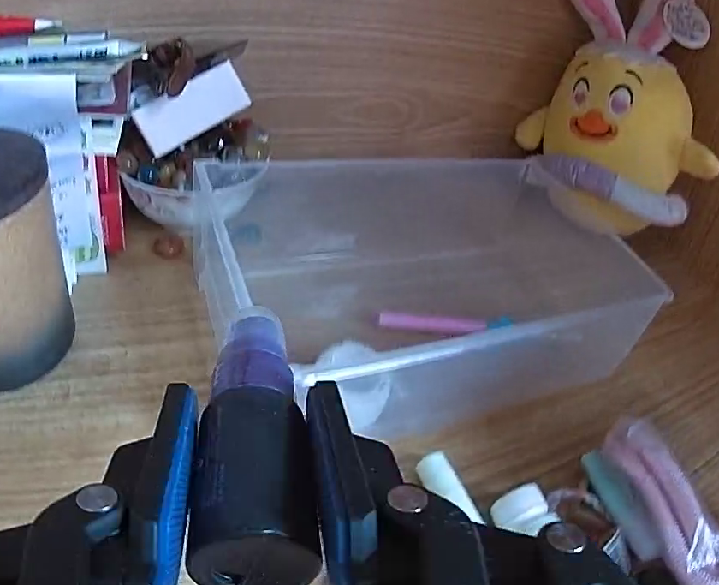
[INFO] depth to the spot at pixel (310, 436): 0.102 m
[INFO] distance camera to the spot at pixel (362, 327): 0.320 m
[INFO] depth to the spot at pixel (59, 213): 0.272 m
